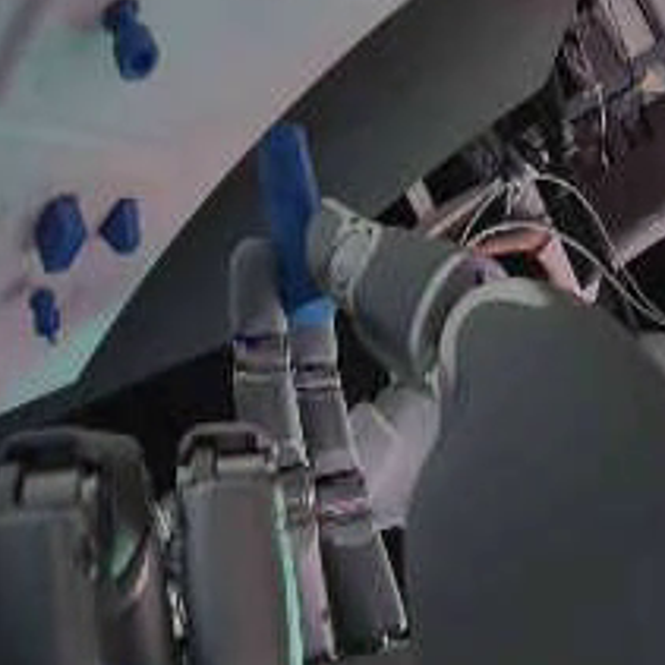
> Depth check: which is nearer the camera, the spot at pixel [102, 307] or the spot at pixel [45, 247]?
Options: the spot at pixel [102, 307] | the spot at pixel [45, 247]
the spot at pixel [45, 247]
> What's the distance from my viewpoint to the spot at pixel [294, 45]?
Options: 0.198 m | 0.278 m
0.198 m
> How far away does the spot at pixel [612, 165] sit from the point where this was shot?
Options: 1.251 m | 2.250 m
1.251 m
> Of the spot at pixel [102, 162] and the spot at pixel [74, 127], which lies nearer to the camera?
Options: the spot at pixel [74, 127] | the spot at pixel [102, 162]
the spot at pixel [74, 127]
